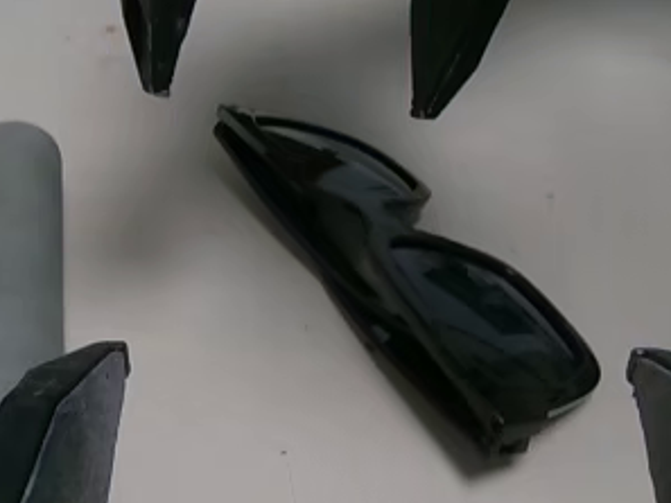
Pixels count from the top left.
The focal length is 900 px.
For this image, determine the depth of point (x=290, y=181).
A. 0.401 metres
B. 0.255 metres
B
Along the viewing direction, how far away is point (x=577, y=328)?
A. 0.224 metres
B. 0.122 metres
A
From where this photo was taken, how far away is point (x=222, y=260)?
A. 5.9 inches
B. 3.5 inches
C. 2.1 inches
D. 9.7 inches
D
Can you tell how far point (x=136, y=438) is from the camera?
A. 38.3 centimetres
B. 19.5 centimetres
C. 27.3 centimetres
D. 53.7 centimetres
B
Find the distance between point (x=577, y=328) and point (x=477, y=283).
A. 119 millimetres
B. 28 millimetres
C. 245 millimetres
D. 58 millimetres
B
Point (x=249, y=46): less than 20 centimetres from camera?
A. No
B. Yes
A
